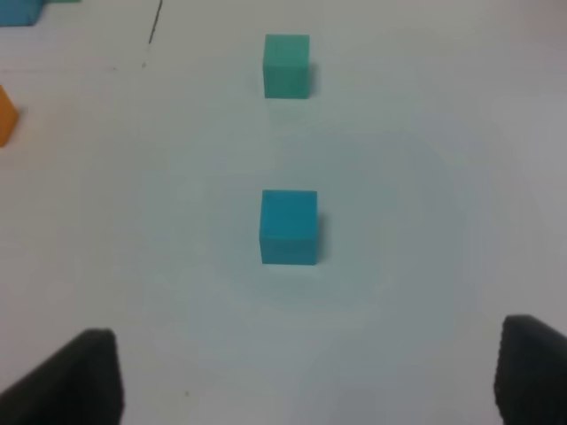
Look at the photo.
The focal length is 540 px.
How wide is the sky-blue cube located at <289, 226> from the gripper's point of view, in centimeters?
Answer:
Approximately 4.0 centimeters.
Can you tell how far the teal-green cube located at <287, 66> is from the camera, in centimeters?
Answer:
47.6 centimeters or so.
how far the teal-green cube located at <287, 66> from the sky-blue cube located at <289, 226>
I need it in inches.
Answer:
The distance is about 6.7 inches.
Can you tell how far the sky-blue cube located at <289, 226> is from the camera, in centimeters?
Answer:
Close to 37.6 centimeters.
